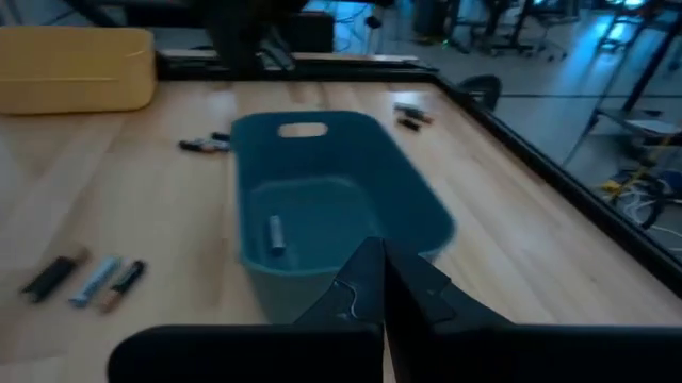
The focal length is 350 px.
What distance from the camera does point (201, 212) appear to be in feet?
1.095

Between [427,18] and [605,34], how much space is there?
231.6 cm

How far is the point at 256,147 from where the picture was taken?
0.341 meters

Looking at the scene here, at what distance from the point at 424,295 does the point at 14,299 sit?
309 millimetres

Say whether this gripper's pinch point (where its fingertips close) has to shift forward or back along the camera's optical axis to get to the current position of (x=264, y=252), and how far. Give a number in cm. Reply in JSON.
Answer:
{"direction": "forward", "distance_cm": 18.7}

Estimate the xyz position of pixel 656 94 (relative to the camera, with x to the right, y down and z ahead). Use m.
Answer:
(2.959, -0.940, 3.261)

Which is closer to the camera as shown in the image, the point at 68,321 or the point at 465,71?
the point at 68,321

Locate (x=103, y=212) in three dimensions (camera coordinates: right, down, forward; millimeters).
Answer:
(-224, 18, 321)

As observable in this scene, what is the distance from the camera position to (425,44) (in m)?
4.397

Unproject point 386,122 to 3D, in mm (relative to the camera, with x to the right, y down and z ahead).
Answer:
(64, -108, 533)

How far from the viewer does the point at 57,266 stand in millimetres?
256

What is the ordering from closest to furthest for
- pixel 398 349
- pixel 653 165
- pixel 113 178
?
pixel 398 349 → pixel 113 178 → pixel 653 165

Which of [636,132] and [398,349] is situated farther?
[636,132]

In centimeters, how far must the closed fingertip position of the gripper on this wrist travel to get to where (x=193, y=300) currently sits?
20.1

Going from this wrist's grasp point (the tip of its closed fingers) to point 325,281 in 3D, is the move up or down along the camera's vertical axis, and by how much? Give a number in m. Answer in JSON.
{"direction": "down", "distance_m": 0.031}

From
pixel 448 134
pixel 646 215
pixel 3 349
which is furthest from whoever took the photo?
pixel 646 215

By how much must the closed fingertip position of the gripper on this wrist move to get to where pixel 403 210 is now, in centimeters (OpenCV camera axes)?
(4.0, -0.4, 19.3)

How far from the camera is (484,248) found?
1.087 feet

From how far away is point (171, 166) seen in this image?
0.388 meters

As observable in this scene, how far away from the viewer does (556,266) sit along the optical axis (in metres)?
0.321

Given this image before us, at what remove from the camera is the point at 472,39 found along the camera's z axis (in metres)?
4.453

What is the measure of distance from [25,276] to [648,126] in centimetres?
329.5

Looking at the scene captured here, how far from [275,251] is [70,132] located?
1.097 feet

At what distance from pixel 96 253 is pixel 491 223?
1.199ft

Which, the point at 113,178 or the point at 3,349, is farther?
the point at 113,178

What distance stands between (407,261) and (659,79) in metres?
4.700

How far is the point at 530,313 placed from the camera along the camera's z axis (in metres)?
0.275
